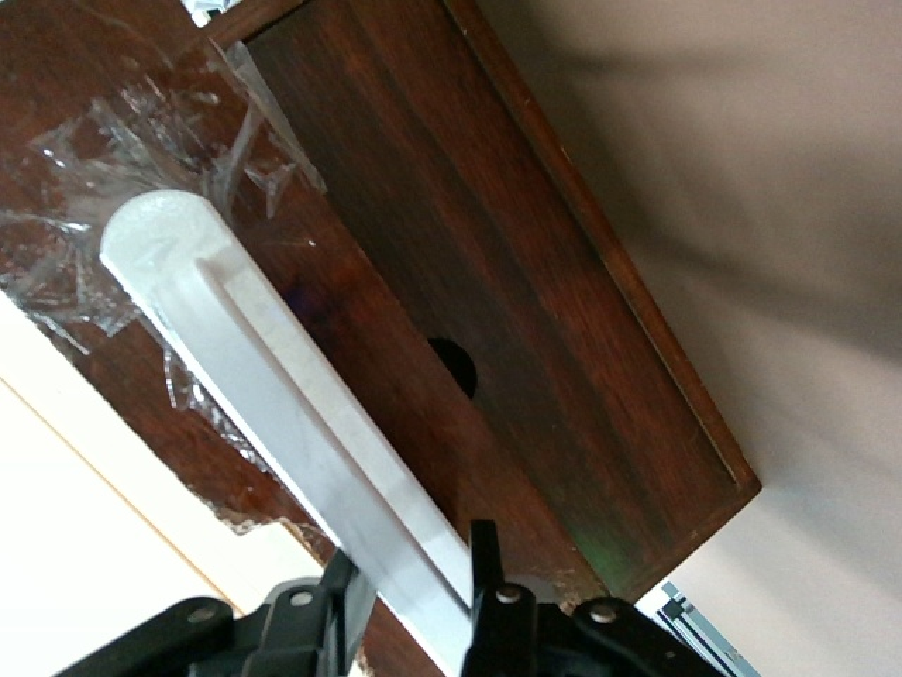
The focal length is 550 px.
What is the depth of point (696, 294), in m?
0.263
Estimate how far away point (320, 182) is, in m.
0.150
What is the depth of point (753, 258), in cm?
21.4
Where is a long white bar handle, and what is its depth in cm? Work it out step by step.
Location: (282, 411)
Endpoints: (130, 201), (465, 615)
Apparent size = sqrt((465 - 130)^2 + (615 - 201)^2) = 533 px
Real size: about 13.0 cm
Depth = focal length * real size / apparent size = 550 * 13.0 / 533 = 13.4 cm
